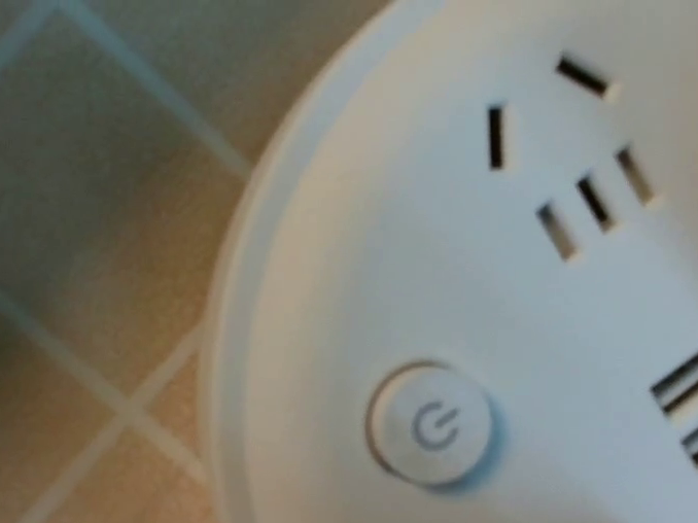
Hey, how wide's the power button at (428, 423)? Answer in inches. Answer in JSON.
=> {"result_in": 0.6}
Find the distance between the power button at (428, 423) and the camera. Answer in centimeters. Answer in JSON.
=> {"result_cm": 11.4}
